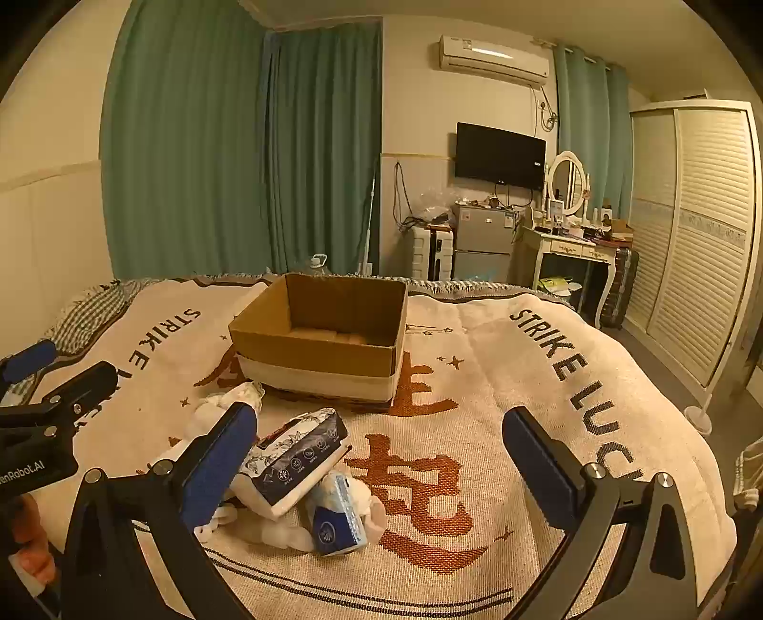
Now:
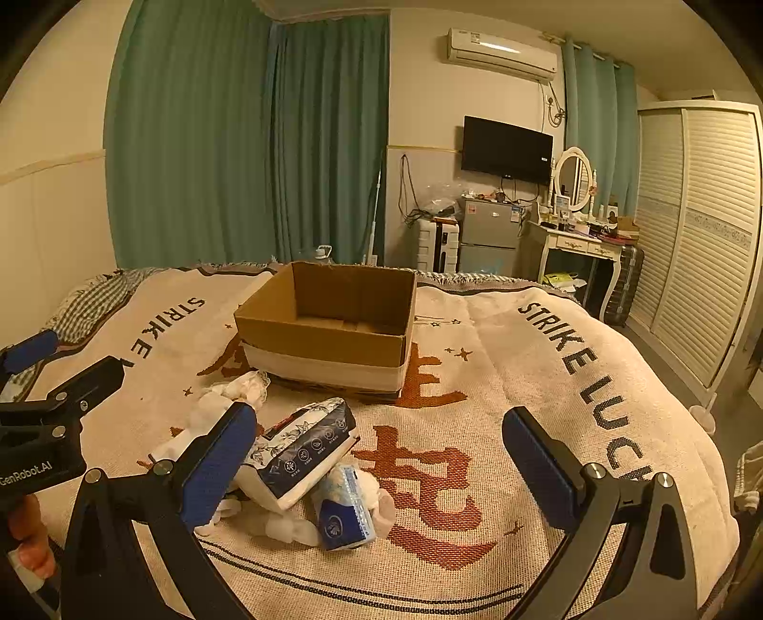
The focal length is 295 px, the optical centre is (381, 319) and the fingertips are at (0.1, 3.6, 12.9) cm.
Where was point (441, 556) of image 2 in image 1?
[432, 561]
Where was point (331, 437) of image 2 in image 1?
[322, 446]
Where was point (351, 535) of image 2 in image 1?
[344, 541]
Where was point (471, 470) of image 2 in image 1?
[462, 477]
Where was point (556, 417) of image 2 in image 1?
[548, 423]
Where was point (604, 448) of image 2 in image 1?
[594, 453]
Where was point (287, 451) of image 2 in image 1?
[280, 460]
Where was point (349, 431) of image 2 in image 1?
[340, 441]
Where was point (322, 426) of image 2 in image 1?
[314, 436]
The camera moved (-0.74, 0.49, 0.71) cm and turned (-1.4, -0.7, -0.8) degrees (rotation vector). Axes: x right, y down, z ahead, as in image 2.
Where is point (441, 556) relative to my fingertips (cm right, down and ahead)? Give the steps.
In image 1: (432, 561)
Lens distortion: too large to triangulate
Estimated depth ≈ 19.0 cm
Right of the camera ≈ 5.2 cm
Down from the camera ≈ 20.5 cm
From the fingertips = (right, down, depth) − fingertips = (5.2, 20.5, 19.0) − (0.1, 3.6, 12.9) = (5.1, 16.9, 6.1) cm
Would the fingertips close on that exact spot? no
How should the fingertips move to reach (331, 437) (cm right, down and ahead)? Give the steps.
In image 1: (322, 446)
Lens distortion: small
With the camera's turn undone = (322, 446) rotated by (1.4, 0.7, 0.8) degrees = (325, 436)
Shift in x = 325 − 331 = -6 px, too small to triangulate
Estimated depth ≈ 23.4 cm
Right of the camera ≈ -4.2 cm
Down from the camera ≈ 10.0 cm
From the fingertips = (right, down, depth) − fingertips = (-4.2, 10.0, 23.4) − (0.1, 3.6, 12.9) = (-4.3, 6.4, 10.5) cm
Would the fingertips close on that exact spot? no
